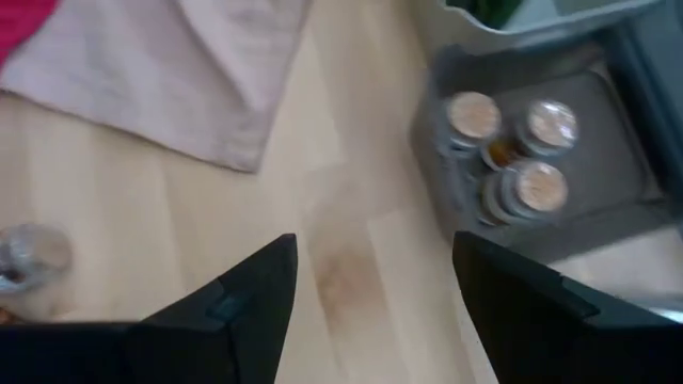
Along the gripper's pointing direction, would the white bin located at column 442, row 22 lie beyond a 31 cm advance?
(A) Yes (B) No
(B)
relative position of the tan cloth located at column 167, row 68 wrt fingertips in gripper coords
(A) 15.2 cm to the left, 5.1 cm up, 19.9 cm forward (B) 15.2 cm to the right, 5.1 cm up, 19.9 cm forward (C) 15.2 cm to the right, 5.1 cm down, 19.9 cm forward (D) 15.2 cm to the left, 5.1 cm down, 19.9 cm forward
(A)
How far forward is the red cloth located at column 22, row 26, measured from the fingertips along where the gripper points?
(A) 10.6 cm (B) 20.7 cm (C) 40.5 cm
(B)
Side of the white bin with respect to the end effector: left or right?
(A) right (B) left
(A)
What lateral and vertical jog brings the TCP onto the line toward the red cloth located at column 22, row 26?
(A) 26.5 cm to the right, 8.2 cm up (B) 26.5 cm to the left, 8.2 cm down (C) 26.5 cm to the left, 8.2 cm up (D) 26.5 cm to the right, 8.2 cm down
(C)
What vertical offset, in the gripper frame, lies between the white bin and the gripper's approach axis?
(A) 8.1 cm down (B) 8.1 cm up
(B)
